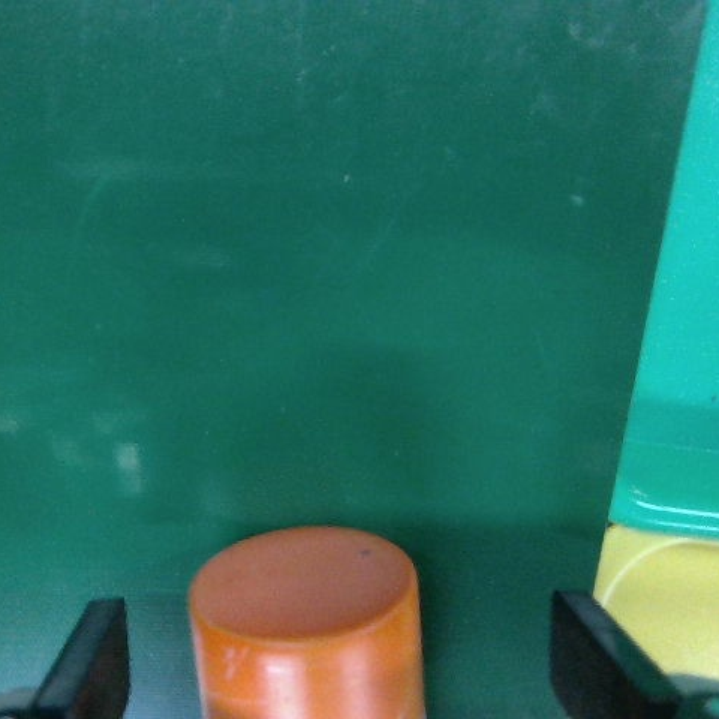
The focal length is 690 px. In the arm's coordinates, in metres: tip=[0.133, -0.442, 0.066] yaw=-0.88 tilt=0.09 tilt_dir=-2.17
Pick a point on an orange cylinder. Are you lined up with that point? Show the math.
Orange cylinder: at (304, 613)
Spot straight below the gripper: (335, 614)
Gap right in the picture ≈ -0.008 m
Gap up in the picture ≈ 0.016 m
Picture right, in the arm's axes = (cos(yaw), sin(yaw)) = (cos(-0.88), sin(-0.88)) = (0.637, -0.771)
Picture up, in the arm's axes = (-sin(yaw), cos(yaw)) = (0.771, 0.637)
Move = gap right * picture right + gap up * picture up = -0.008 * (0.637, -0.771) + 0.016 * (0.771, 0.637) = (0.007, 0.016) m
New position = tip + move = (0.133, -0.442) + (0.007, 0.016) = (0.140, -0.426) m
Distance to move = sqrt(0.007^2 + 0.016^2) = 0.017 m
Lined up (within 0.02 m)? 0.017 < 0.02, so yes
